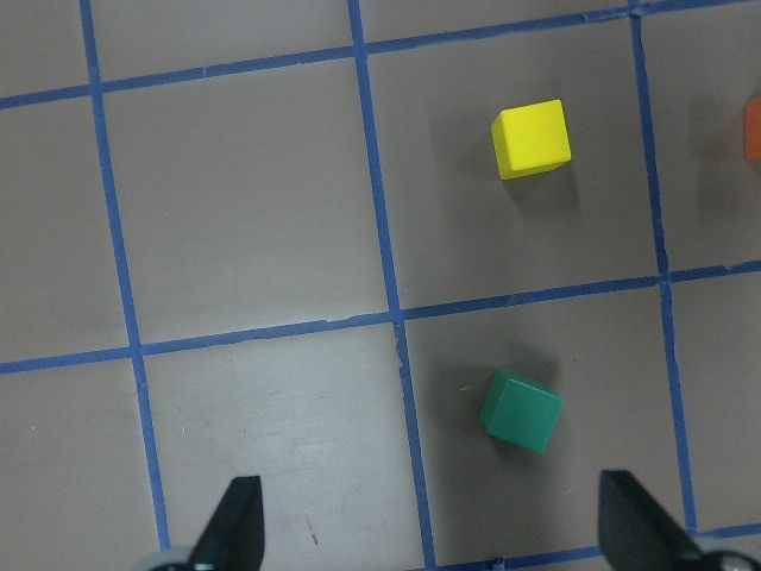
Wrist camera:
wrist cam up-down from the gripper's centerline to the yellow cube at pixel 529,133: 14.7cm up
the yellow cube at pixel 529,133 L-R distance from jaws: 10.1cm right
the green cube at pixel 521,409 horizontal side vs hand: right
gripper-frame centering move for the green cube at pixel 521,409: 9.6cm right; 7.3cm down
